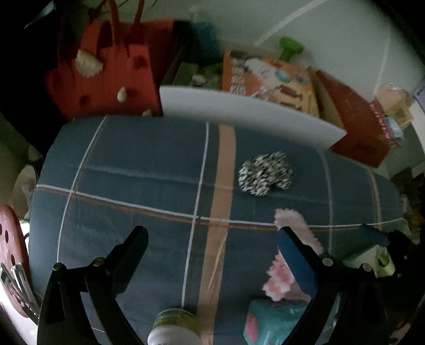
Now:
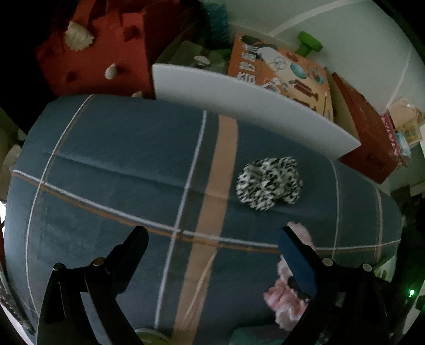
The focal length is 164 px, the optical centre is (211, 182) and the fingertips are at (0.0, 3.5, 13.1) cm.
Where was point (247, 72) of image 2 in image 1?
[238, 84]
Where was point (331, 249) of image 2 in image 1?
[328, 227]
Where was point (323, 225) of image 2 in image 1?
[316, 207]
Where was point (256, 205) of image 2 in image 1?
[255, 191]
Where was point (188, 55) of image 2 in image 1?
[186, 75]
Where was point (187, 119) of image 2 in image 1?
[193, 130]
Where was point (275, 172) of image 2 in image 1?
[267, 164]
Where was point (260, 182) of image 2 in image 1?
[256, 173]
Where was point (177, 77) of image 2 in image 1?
[180, 96]
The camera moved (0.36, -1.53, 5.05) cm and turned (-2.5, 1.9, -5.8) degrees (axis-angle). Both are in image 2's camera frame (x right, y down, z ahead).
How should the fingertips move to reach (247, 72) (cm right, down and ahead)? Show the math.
Same point in image 1: (238, 84)
Lens distortion: too large to triangulate
Depth: about 23.4 cm
Right of the camera: about 6.3 cm
Down from the camera: about -19.3 cm
Offset = (right, down, depth) - fingertips = (6.3, -19.3, 23.4) - (0.0, 3.5, 13.1) = (6.3, -22.8, 10.3) cm
Is that point where the fingertips would close? no
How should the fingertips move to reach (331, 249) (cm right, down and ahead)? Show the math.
Same point in image 1: (328, 227)
Lens distortion: too large to triangulate
Depth: about 18.6 cm
Right of the camera: about 18.5 cm
Down from the camera: about 10.3 cm
Offset = (right, down, depth) - fingertips = (18.5, 10.3, 18.6) - (0.0, 3.5, 13.1) = (18.5, 6.8, 5.5) cm
Is that point where the fingertips would close? no
